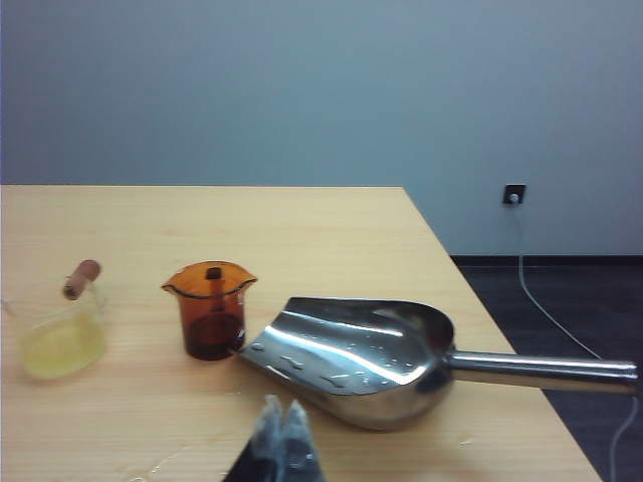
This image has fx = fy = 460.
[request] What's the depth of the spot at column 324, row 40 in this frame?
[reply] 1.637 m
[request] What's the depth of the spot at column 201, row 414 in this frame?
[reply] 0.316 m
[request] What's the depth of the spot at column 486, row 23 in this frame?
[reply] 1.685 m
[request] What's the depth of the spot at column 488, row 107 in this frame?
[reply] 1.834 m
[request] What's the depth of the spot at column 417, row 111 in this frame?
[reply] 1.805 m
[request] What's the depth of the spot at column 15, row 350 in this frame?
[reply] 0.370 m
